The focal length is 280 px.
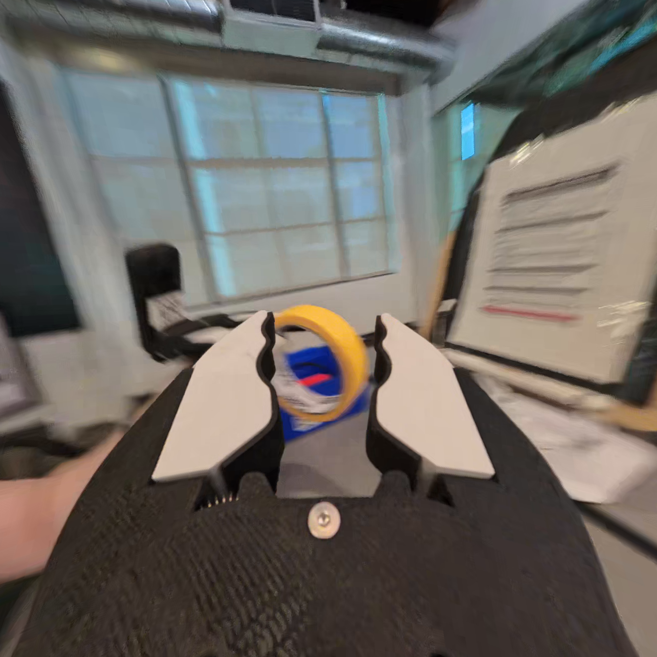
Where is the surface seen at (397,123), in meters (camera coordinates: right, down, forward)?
(0.816, -2.440, 3.278)

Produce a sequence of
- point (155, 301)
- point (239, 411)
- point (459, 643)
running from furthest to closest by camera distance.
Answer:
point (155, 301)
point (239, 411)
point (459, 643)

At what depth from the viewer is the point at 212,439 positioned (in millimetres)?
69

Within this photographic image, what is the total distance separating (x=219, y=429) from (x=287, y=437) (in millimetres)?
467

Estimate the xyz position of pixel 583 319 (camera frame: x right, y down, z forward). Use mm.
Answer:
(283, -10, 306)

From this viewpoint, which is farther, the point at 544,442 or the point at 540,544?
the point at 544,442

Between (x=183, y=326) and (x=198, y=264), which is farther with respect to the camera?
(x=198, y=264)

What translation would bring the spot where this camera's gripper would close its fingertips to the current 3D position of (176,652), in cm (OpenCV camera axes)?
(-1.9, 5.0, -10.8)

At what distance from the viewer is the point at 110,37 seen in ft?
6.879

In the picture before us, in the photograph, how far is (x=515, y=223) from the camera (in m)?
0.383

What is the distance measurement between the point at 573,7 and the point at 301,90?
2192mm

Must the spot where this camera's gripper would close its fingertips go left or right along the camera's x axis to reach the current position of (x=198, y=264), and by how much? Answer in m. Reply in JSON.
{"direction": "left", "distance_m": 1.281}

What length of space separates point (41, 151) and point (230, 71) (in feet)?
5.500

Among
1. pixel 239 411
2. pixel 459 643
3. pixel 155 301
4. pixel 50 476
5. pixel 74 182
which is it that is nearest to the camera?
pixel 459 643

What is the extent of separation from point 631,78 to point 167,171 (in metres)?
3.074

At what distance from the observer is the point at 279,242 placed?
3.024m

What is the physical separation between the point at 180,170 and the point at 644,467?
327.0 cm

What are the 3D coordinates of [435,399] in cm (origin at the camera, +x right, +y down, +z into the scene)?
(3.1, 2.1, 8.0)

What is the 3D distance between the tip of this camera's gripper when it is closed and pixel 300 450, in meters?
0.405

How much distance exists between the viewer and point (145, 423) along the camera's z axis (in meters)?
0.073

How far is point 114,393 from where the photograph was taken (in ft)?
7.595

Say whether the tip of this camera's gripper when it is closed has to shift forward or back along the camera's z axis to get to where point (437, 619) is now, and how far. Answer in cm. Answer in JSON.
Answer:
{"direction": "back", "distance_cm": 10.6}

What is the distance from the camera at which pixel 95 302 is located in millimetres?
2309

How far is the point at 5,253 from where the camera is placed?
3.474 ft

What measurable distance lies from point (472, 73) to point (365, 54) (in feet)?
3.363

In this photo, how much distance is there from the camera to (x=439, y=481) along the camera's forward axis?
0.062 m

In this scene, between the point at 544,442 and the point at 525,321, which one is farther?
the point at 544,442
